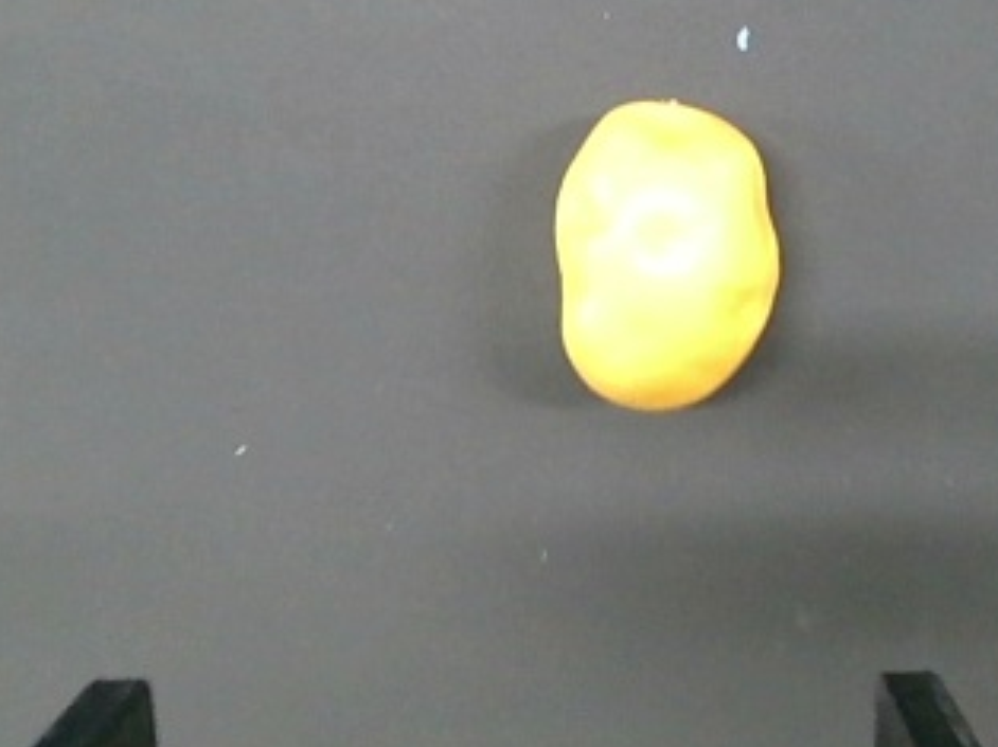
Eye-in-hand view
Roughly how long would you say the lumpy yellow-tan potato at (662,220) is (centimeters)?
roughly 9.2 centimeters

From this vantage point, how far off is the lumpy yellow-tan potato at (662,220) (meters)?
roughly 0.357 meters

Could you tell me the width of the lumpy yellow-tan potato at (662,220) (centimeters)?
roughly 6.5 centimeters

